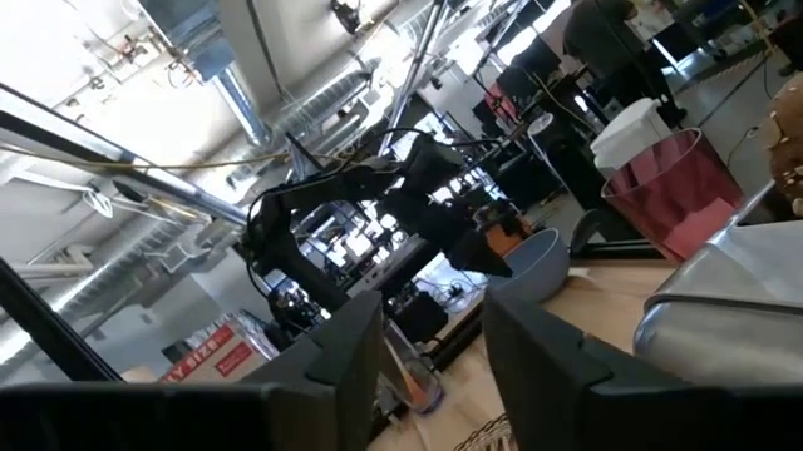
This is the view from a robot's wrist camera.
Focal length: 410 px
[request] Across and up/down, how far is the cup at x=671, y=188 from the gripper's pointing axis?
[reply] You'd move 8.2 inches right and 1.1 inches down.
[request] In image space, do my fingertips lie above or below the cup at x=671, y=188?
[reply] The fingertips appear below the cup at x=671, y=188 in the camera image.
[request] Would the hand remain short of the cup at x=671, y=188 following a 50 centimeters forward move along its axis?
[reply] No.
